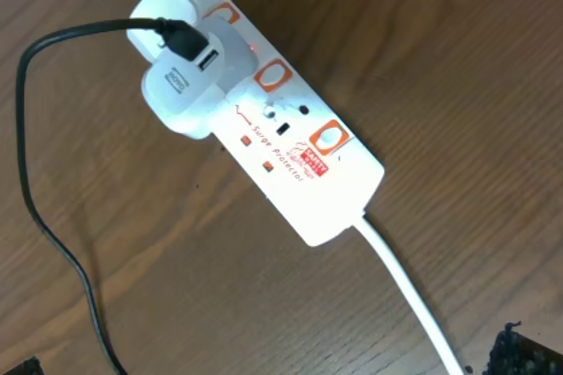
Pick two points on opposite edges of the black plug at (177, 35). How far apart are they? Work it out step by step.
Physical size ≈ 2.6 cm
Edge pixels: (160, 24), (201, 51)
Size in pixels = √((201 - 160)² + (51 - 24)²) = 49 px
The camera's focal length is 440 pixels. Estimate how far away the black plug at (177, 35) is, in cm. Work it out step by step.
Distance = focal length · physical size / size in pixels = 440 · 2.6 / 49 = 23.3 cm
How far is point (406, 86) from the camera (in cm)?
27.6
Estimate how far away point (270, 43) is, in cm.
27.8
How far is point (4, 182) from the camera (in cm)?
36.2
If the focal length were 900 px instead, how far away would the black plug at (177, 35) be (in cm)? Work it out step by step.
Distance = focal length · physical size / size in pixels = 900 · 2.6 / 49 = 47.8 cm
